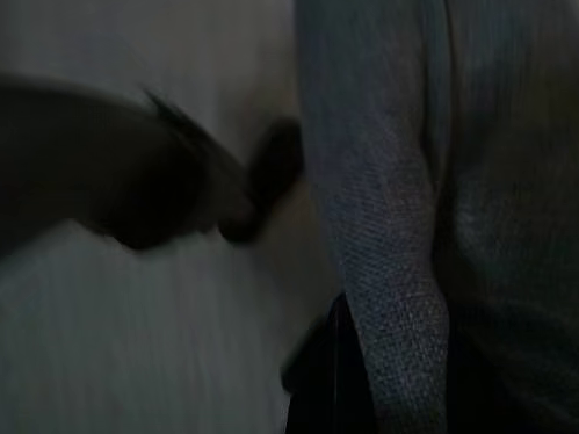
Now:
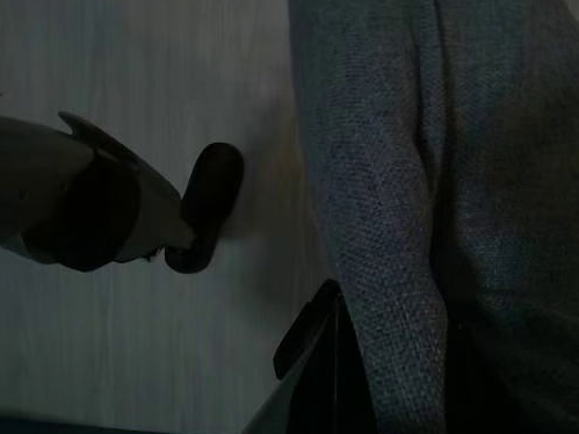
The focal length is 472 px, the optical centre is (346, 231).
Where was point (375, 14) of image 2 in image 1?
moved
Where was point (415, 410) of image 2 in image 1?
on the gripper
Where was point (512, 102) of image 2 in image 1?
moved
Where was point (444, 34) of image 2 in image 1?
moved
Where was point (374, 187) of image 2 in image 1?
moved
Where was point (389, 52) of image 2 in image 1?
moved
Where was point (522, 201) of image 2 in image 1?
moved
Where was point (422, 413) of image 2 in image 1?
on the gripper
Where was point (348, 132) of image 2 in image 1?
moved
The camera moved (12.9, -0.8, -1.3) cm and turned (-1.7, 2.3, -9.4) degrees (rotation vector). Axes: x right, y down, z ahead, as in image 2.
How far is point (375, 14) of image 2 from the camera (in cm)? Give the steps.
In image 1: it moved, so can't triangulate
Depth by eye ≈ 9.9 cm
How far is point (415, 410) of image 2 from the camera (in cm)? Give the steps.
In image 1: it moves with the camera, so can't triangulate
Depth by eye ≈ 6.6 cm
